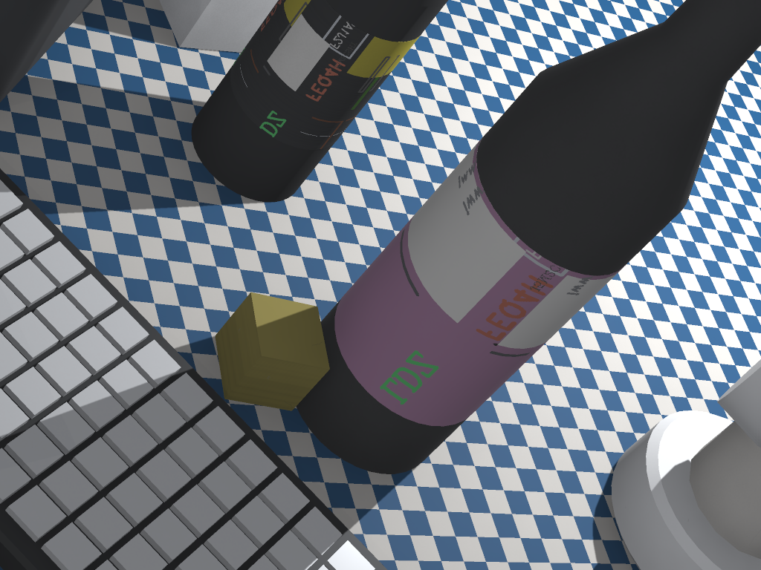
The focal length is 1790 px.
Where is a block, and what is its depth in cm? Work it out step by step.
Location: (271, 352)
Edges: (262, 405), (281, 299)
Size in the image = sqrt((281 - 262)^2 + (405 - 299)^2) = 108 px
Physical size: about 4.7 cm
Distance from the camera = focal length * physical size / size in the image = 1790 * 4.7 / 108 = 77.9 cm
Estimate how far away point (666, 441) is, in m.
0.84
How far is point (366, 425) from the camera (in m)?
0.76
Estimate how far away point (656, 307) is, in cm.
96.8
